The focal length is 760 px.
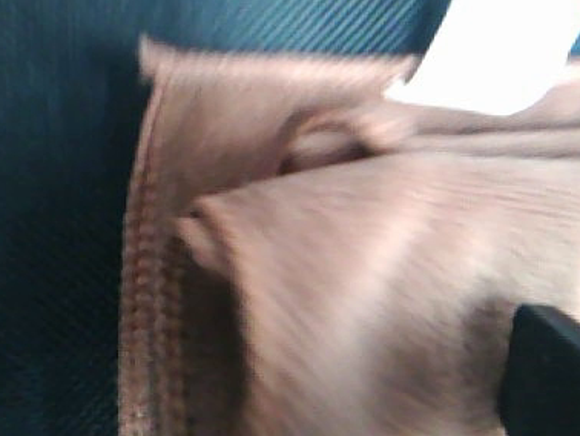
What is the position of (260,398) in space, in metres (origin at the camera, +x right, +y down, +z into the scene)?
(-0.004, 0.025, 0.108)

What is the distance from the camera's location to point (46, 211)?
0.373ft

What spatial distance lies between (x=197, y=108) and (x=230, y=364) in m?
0.04

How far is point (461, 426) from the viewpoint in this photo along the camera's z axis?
0.393 ft

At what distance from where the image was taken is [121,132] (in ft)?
0.38

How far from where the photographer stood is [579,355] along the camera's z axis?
103mm

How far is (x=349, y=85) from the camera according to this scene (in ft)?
0.42

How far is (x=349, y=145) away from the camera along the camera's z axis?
0.423 feet

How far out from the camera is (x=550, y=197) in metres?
0.13

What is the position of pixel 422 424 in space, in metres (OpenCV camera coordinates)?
(0.020, 0.031, 0.118)

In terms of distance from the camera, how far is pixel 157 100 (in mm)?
116

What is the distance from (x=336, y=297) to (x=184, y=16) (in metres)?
0.05

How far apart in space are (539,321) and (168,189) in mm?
58

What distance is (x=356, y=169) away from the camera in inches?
4.85

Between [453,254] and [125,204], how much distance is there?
52 millimetres

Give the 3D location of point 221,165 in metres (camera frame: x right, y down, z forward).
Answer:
(-0.011, -0.009, 0.121)

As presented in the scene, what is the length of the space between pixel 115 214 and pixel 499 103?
7.2cm

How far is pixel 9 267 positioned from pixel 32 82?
2.8cm
